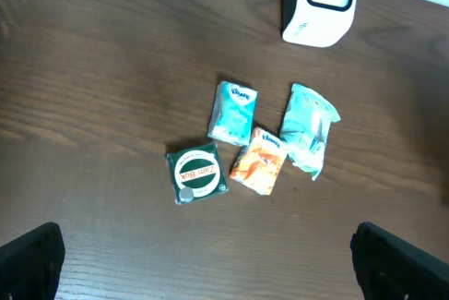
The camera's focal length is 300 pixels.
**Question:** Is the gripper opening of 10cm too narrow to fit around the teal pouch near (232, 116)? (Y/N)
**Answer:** N

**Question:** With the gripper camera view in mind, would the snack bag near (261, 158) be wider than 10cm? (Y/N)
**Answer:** N

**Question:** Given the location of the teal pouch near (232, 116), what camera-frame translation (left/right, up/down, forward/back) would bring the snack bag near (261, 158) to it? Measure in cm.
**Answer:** 3.6cm to the left; 5.2cm up; 0.3cm back

